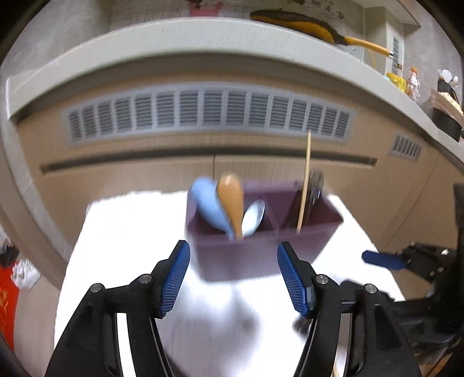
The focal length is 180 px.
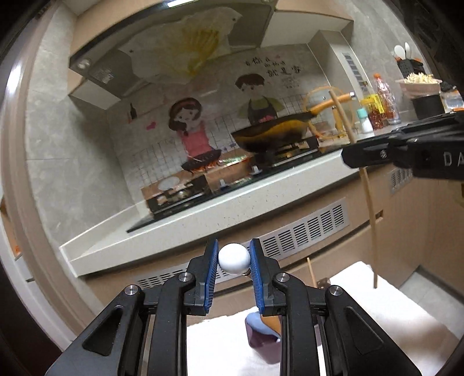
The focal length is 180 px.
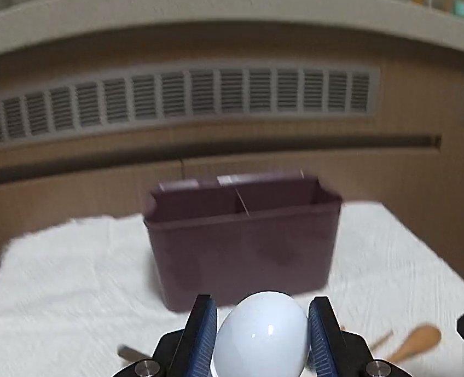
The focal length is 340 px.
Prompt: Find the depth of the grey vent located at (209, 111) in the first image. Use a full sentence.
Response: The distance between the camera and the grey vent located at (209, 111) in the first image comes out to 25.9 centimeters.

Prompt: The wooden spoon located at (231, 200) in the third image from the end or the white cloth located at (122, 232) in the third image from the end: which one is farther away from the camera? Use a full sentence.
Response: Between the wooden spoon located at (231, 200) in the third image from the end and the white cloth located at (122, 232) in the third image from the end, the object deeper in the scene is the white cloth.

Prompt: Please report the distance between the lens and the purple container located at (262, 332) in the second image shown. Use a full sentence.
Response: The estimated depth of the purple container located at (262, 332) in the second image shown from the camera is 26.4 centimeters.

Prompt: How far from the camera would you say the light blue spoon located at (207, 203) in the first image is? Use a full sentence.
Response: From where the picture was taken, the light blue spoon located at (207, 203) in the first image is about 20.0 centimeters away.

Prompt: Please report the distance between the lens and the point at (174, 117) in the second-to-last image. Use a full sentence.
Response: In camera coordinates, the point at (174, 117) in the second-to-last image has a depth of 84.7 centimeters.

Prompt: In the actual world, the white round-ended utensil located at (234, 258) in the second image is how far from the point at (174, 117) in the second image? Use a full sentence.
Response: Measured point to point, the white round-ended utensil located at (234, 258) in the second image and the point at (174, 117) in the second image are 92.0 centimeters apart.

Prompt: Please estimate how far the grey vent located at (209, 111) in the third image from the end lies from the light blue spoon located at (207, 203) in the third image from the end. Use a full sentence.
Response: The distance separating the grey vent located at (209, 111) in the third image from the end and the light blue spoon located at (207, 203) in the third image from the end is roughly 15.3 centimeters.

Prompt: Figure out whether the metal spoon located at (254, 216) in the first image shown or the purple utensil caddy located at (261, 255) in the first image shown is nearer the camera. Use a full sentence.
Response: Looking at the purple utensil caddy located at (261, 255) in the first image shown and the metal spoon located at (254, 216) in the first image shown, the camera sits closer to the purple utensil caddy.

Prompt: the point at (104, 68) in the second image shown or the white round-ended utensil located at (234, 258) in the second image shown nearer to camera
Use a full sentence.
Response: Of the point at (104, 68) in the second image shown and the white round-ended utensil located at (234, 258) in the second image shown, nearest the camera position is the white round-ended utensil located at (234, 258) in the second image shown.

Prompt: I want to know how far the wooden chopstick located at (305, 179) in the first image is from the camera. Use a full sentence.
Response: The wooden chopstick located at (305, 179) in the first image sits 22.3 centimeters from the camera.

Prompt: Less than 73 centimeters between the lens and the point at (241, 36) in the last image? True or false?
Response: True

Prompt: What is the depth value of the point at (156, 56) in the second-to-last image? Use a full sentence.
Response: The point at (156, 56) in the second-to-last image is at a depth of 55.3 centimeters.

